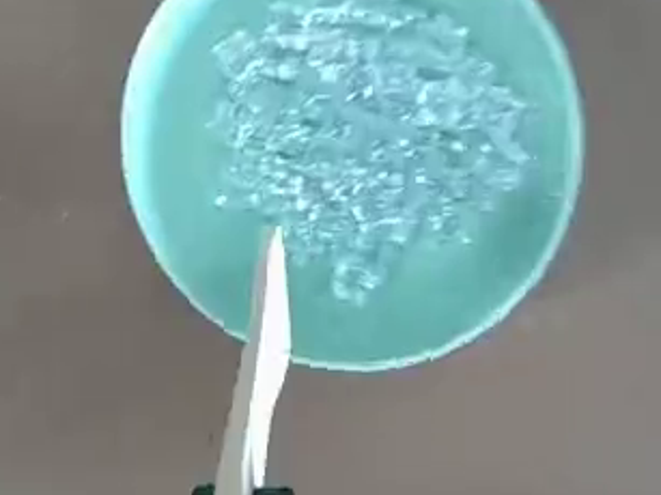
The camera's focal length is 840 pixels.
**Question:** What depth does the camera see the spot at (141, 143) at? Give it in centimetres.
**Answer:** around 37.2 cm

**Question:** Tell me the distance from the viewpoint to the point located at (259, 356). Give it in centimetres.
**Answer:** around 19.3 cm

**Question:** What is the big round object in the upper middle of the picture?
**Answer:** A teal dish

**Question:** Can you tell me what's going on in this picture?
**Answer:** A pointed, pale tool reaches up from the bottom edge over a round teal dish holding a heap of clear, glistening bits, on a brownish-grey surface.

**Question:** Depth reading at the spot at (20, 280)? Give it in centimetres.
**Answer:** around 50.3 cm

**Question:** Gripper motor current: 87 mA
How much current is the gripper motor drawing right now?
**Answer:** The gripper motor is drawing 87 mA.

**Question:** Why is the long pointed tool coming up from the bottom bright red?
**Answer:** It isn't red; the pointed tool is white and grey.

